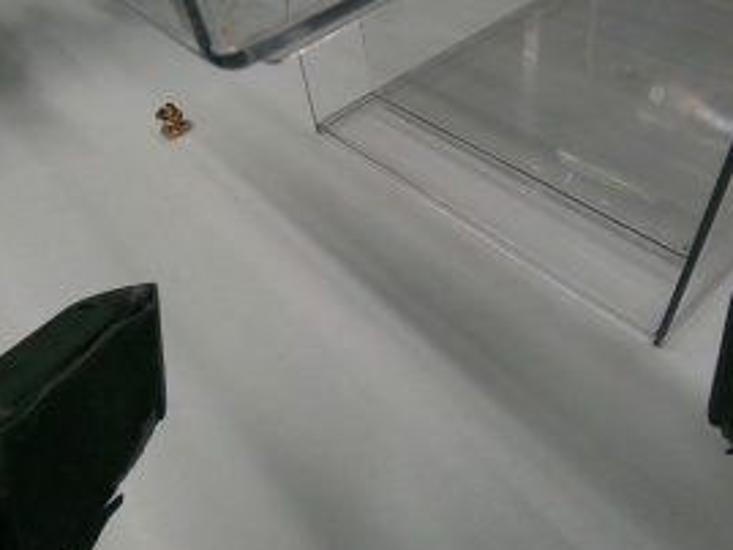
**Question:** Now determine: the box at column 562, row 85 or the spot at column 374, row 428, which is farther from the camera? Tell me briefly.
**Answer:** The box at column 562, row 85 is further away.

**Question:** Now determine: the spot at column 6, row 270 or the spot at column 232, row 322, which is farther from the camera? Tell me briefly.
**Answer:** The spot at column 6, row 270 is further away.

**Question:** Now determine: the spot at column 570, row 333 or the spot at column 668, row 428, which is farther from the camera? Tell me briefly.
**Answer:** The spot at column 570, row 333 is further away.

